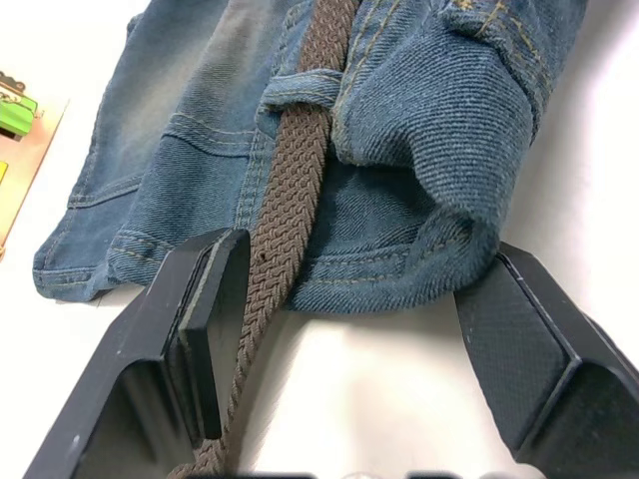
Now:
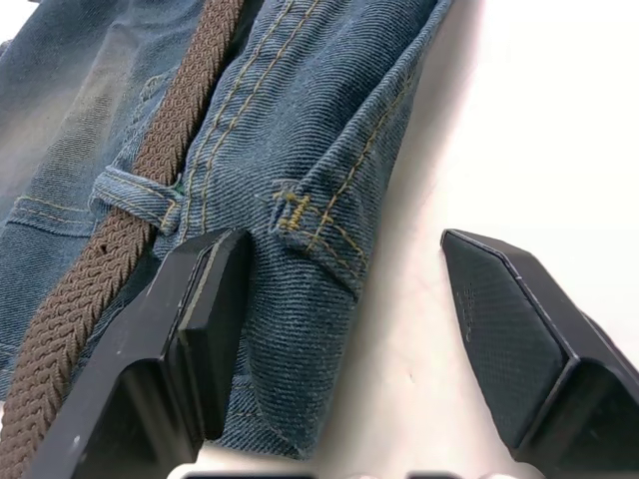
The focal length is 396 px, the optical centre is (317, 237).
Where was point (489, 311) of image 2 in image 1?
on the gripper
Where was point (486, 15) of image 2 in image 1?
out of view
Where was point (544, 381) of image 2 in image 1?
on the gripper
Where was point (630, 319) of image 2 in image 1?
out of view
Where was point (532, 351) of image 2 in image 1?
on the gripper
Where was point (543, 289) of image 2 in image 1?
on the gripper
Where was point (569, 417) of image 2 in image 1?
on the gripper
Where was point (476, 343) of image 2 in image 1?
on the gripper
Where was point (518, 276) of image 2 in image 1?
on the gripper
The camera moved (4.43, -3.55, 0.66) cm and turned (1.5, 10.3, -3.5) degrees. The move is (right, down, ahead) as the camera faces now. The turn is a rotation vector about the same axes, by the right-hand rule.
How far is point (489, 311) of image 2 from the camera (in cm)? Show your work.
In image 1: it moves with the camera, so can't triangulate
Estimated depth ≈ 7.7 cm
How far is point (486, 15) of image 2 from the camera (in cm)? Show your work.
In image 1: out of view, so can't triangulate
Estimated depth ≈ 14.0 cm
